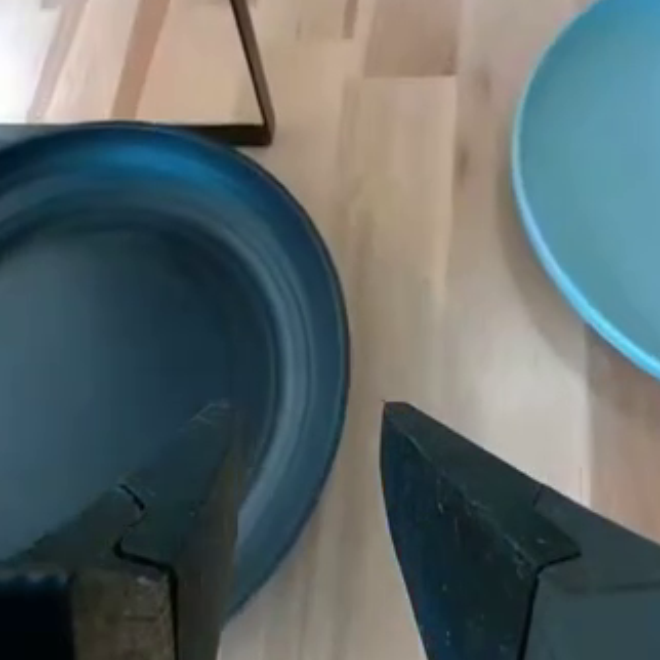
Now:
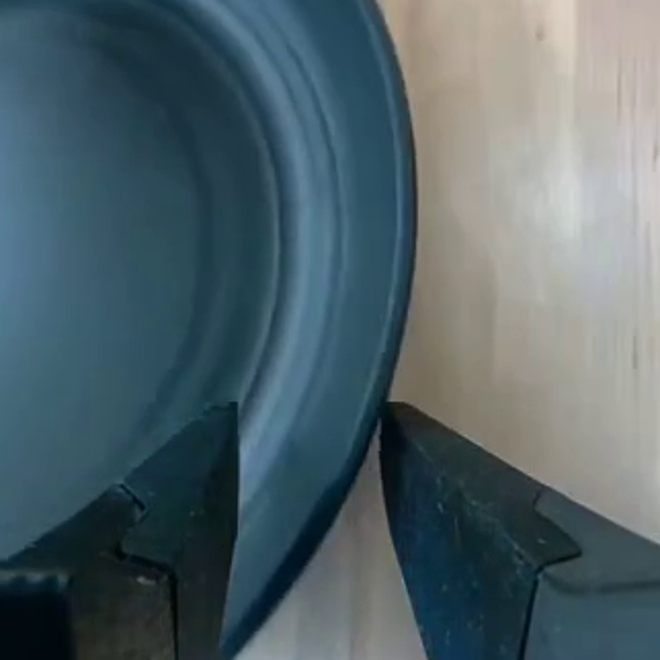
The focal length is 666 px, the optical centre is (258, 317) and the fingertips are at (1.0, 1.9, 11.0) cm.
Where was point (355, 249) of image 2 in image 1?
[317, 396]
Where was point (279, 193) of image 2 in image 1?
[279, 365]
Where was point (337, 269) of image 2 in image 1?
[309, 413]
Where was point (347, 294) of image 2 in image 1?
[314, 428]
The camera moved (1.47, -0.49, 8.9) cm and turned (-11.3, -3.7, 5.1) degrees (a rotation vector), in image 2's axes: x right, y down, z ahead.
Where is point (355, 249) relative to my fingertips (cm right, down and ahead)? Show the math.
In image 1: (317, 396)
Lens distortion: small
With the camera's turn undone = (317, 396) rotated by (11.3, 3.7, -5.1) degrees = (361, 257)
Shift in y = 257 - 249 = 8 px, too small to triangulate
Estimated depth ≈ 11.6 cm
Right of the camera = (x - centre x) · depth / focal length = (355 - 258) · 11.6 / 666 = 1.7 cm
Down from the camera = (y - centre y) · depth / focal length = (249 - 317) · 11.6 / 666 = -1.2 cm
From the fingertips = (right, down, depth) - fingertips = (1.7, -1.2, 11.6) - (1.0, 1.9, 11.0) = (0.7, -3.1, 0.6) cm
Between the fingers? no
